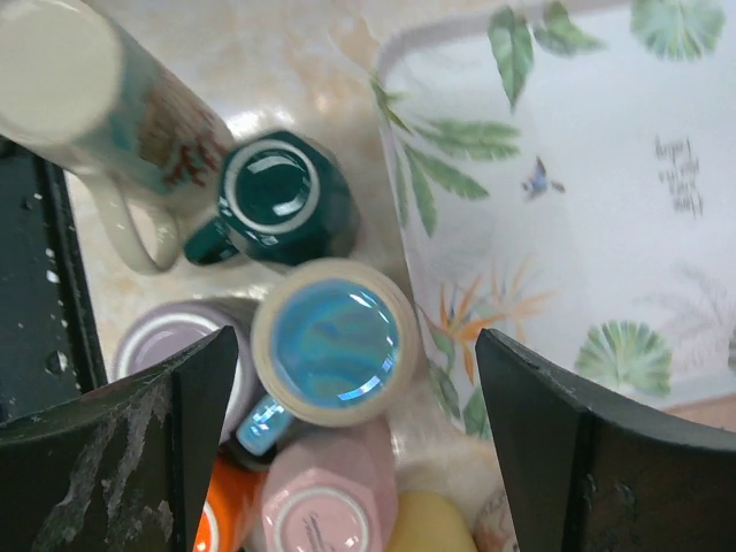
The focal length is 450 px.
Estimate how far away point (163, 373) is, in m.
0.102
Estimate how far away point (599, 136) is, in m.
0.333
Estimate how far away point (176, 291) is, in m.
0.338
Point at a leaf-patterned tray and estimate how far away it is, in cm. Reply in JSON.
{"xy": [558, 143], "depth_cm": 33.3}
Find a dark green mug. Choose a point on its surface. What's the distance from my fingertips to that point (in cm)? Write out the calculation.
Where the fingertips would meet: pixel (356, 341), depth ≈ 14.9 cm
Dark green mug: pixel (288, 212), depth ≈ 22.7 cm
Forward = object depth − fingertip depth = 22.7 − 14.9 = 7.8 cm
Right of the fingertips ≈ -3.6 cm
Down from the fingertips ≈ -5.4 cm
Total distance = √(forward² + right² + down²) = √(7.8² + (-3.6)² + (-5.4)²) = 10.1 cm
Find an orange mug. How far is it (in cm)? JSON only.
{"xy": [234, 493], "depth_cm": 26.5}
